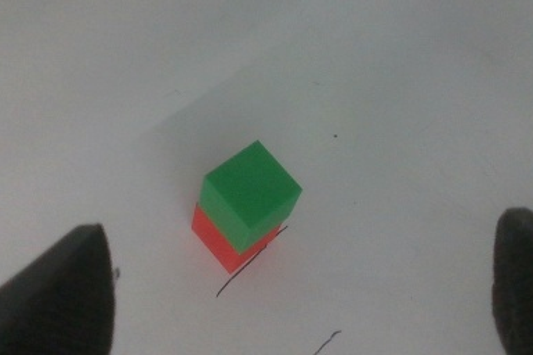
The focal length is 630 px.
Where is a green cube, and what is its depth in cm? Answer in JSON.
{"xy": [250, 193], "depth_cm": 43.7}
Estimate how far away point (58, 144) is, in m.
0.545
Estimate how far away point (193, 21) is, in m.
0.646
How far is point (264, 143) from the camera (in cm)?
58.1
